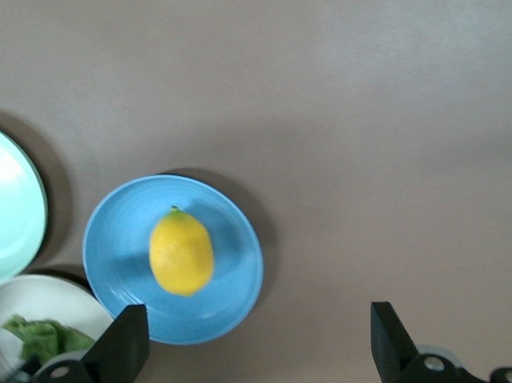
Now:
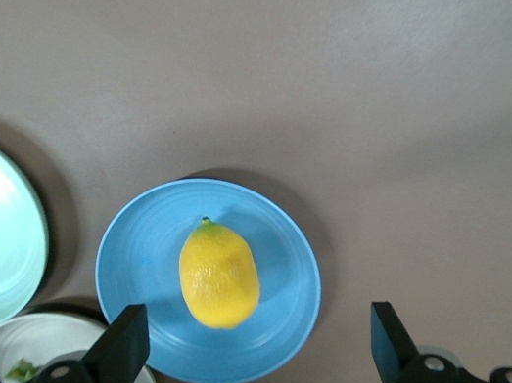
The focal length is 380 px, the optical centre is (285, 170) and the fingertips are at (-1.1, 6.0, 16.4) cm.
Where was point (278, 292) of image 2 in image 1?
[229, 271]
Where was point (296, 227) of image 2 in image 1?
[246, 220]
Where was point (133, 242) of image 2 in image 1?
[116, 222]
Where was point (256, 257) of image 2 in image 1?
[214, 241]
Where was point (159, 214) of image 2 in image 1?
[138, 201]
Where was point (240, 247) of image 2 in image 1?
[199, 232]
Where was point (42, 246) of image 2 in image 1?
[41, 221]
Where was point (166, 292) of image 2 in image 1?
[139, 262]
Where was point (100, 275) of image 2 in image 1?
[87, 247]
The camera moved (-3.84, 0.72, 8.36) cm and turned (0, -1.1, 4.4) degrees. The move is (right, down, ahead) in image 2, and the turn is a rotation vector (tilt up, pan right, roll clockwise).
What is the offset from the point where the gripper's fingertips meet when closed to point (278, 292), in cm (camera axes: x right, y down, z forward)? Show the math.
Same point in image 1: (229, 271)
Lens distortion: small
Corrected for the turn = (229, 271) rotated by (0, 1.1, -4.4) degrees = (244, 274)
Shift in x = 244 - 278 = -34 px
Pixels from centre = 244 - 285 = -41 px
Depth = (focal length × move right - pixels from centre × move ahead) / shift = (380 × (-3.84) - (-41) × 8.36) / (-34) = (-1459.2 - (-342.76)) / (-34) = -1116.44 / (-34) = 32.8 cm
Right of the camera = (x - centre x) × depth / focal length = (278 - 285) × 32.8 / 380 = -0.6 cm
Down from the camera = (y - centre y) × depth / focal length = (292 - 170) × 32.8 / 380 = 10.5 cm
Offset = (right, down, depth) - fingertips = (-0.6, 10.5, 32.8) - (-1.1, 6.0, 16.4) = (0.5, 4.5, 16.4) cm
Is that point where the fingertips would close? no
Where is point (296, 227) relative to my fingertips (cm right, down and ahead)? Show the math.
Same point in image 1: (246, 220)
Lens distortion: small
Corrected for the turn = (246, 220) rotated by (0, 1.1, -4.4) degrees = (257, 222)
Shift in x = 257 - 296 = -39 px
Pixels from centre = 257 - 285 = -28 px
Depth = (focal length × move right - pixels from centre × move ahead) / shift = (380 × (-3.84) - (-28) × 8.36) / (-39) = (-1459.2 - (-234.08)) / (-39) = -1225.12 / (-39) = 31.4 cm
Right of the camera = (x - centre x) × depth / focal length = (296 - 285) × 31.4 / 380 = 0.9 cm
Down from the camera = (y - centre y) × depth / focal length = (227 - 170) × 31.4 / 380 = 4.7 cm
Offset = (right, down, depth) - fingertips = (0.9, 4.7, 31.4) - (-1.1, 6.0, 16.4) = (2.0, -1.3, 15.0) cm
Is that point where the fingertips would close? no
